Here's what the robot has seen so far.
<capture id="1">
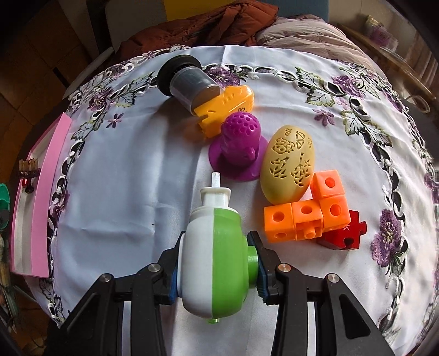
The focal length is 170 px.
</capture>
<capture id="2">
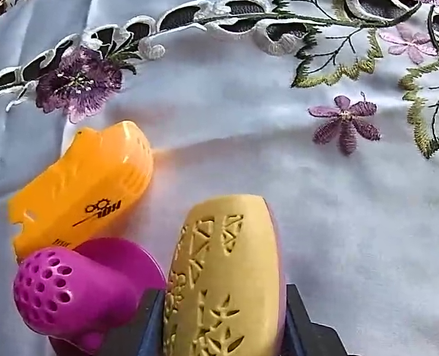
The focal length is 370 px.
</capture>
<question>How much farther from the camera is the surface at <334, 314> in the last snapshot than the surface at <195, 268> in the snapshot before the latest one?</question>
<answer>3.5 cm</answer>
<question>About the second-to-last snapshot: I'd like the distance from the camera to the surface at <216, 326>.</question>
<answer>About 9.7 cm</answer>
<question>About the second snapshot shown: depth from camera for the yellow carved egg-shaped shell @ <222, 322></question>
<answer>About 9.3 cm</answer>
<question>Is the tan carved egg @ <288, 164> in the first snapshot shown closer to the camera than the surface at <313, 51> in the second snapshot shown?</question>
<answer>Yes</answer>
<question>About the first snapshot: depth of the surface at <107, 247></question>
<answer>About 12.7 cm</answer>
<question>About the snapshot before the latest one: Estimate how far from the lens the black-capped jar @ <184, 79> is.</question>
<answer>About 14.1 cm</answer>
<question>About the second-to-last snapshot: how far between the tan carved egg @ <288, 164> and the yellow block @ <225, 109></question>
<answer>About 7.7 cm</answer>
